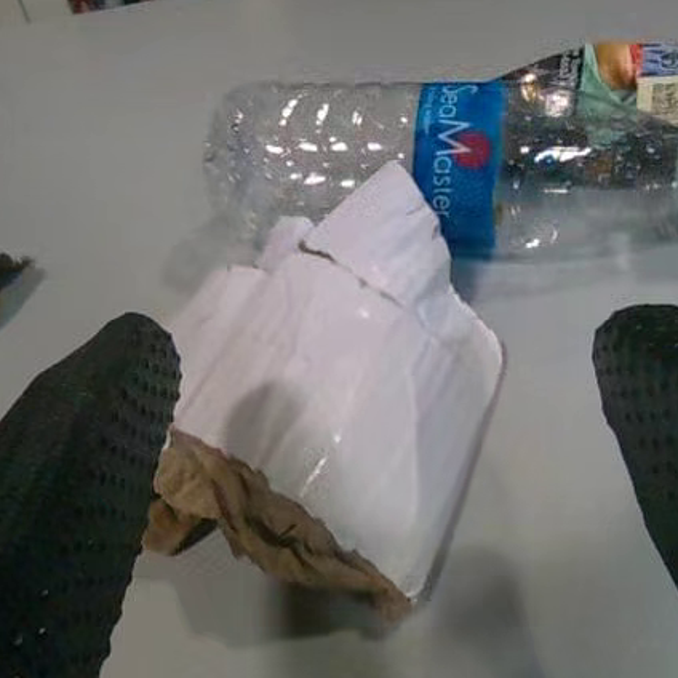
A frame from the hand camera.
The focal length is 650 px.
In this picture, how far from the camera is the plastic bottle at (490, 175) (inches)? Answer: 7.0 in.
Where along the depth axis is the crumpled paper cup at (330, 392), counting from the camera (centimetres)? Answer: 13.8 cm.
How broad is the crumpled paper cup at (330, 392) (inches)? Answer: 3.3 in.
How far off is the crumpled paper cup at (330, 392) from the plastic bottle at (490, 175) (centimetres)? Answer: 7.9 cm.
